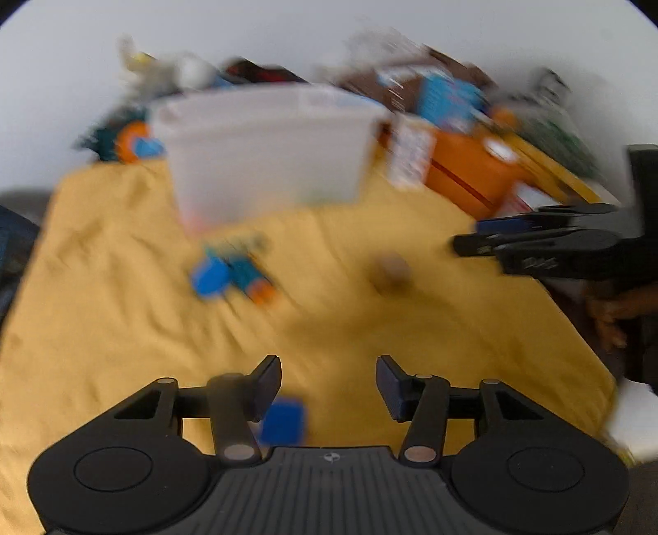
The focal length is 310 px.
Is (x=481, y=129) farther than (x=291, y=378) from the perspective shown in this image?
Yes

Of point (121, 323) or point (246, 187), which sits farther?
point (246, 187)

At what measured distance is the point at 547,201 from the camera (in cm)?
32.5

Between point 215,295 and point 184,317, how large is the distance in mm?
36

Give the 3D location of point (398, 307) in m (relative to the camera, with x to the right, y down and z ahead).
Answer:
(0.064, 0.014, 0.276)

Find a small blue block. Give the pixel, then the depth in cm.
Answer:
(283, 419), 18.2 cm

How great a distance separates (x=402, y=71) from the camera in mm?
510

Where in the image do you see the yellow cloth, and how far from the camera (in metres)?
[123,288], 0.248 metres

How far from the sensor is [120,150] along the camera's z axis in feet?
1.446

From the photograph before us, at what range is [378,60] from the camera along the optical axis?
58.8 centimetres

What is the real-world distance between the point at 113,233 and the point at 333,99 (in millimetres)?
348

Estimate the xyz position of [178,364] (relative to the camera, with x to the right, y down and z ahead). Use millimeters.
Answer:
(-113, 54, 209)

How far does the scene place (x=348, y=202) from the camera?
40.1cm

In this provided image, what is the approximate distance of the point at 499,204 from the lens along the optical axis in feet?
1.292

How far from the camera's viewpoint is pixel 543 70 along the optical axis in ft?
1.322

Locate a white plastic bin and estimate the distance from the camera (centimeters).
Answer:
(267, 152), 29.7 centimeters

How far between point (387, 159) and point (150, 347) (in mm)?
421

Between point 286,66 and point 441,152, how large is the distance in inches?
19.35

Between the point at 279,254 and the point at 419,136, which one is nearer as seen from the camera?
the point at 279,254

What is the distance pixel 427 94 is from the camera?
0.444m
